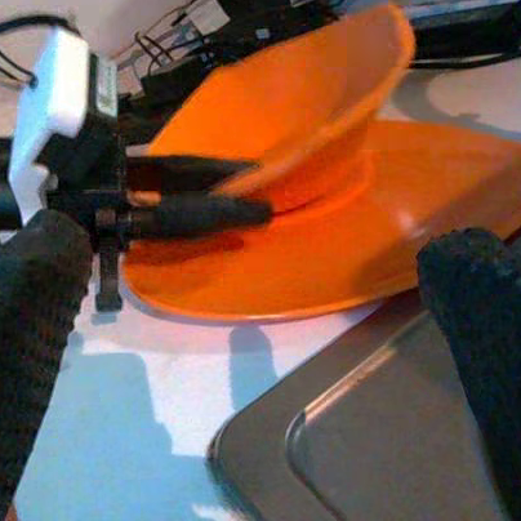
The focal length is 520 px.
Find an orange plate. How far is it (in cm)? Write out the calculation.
Location: (339, 253)
Edges: (181, 312), (514, 143)
Size in pixels = √((514 - 181)² + (312 - 143)²) = 373 px
Actual size ≈ 19.6 cm
Depth = focal length × actual size / size in pixels = 520 × 19.6 / 373 = 27.3 cm
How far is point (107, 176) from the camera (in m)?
0.228
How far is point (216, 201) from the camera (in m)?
0.249
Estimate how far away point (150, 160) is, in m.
0.263
